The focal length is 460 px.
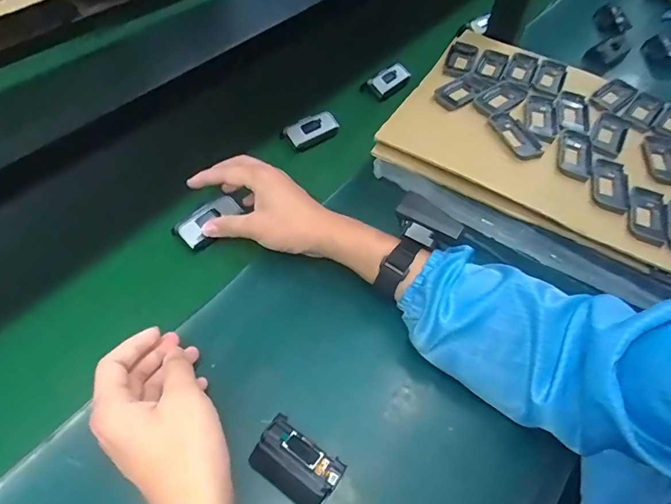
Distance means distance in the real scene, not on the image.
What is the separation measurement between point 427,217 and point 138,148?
47.1 centimetres

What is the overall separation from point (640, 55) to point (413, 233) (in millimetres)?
678

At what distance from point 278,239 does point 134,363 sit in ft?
0.60

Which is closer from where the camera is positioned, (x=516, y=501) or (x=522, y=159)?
(x=516, y=501)

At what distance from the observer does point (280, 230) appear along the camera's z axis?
0.47 meters

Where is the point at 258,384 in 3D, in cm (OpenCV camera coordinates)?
(-7.4, 12.6, 43.8)

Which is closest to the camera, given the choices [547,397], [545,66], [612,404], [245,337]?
[612,404]

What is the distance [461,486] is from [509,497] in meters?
0.04

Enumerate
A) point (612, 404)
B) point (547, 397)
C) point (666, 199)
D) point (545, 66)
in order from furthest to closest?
point (545, 66), point (666, 199), point (547, 397), point (612, 404)

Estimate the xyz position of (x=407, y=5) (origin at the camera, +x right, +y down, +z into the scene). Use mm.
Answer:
(143, -494, 925)

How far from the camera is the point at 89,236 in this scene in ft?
2.34

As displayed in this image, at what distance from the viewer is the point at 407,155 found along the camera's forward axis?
516mm

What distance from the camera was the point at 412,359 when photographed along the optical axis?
0.46 meters

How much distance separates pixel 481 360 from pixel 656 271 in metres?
0.21

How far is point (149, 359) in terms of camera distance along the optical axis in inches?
14.82

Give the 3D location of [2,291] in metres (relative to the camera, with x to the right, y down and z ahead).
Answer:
(-0.481, 0.057, 0.660)

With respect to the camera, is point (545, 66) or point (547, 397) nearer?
point (547, 397)

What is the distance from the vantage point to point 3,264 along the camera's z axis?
658mm

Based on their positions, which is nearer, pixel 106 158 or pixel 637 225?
pixel 637 225

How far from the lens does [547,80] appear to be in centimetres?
61.1

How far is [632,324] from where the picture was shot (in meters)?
0.33

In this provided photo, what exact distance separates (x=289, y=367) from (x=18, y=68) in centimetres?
67.5

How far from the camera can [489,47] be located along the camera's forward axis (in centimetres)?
63.4
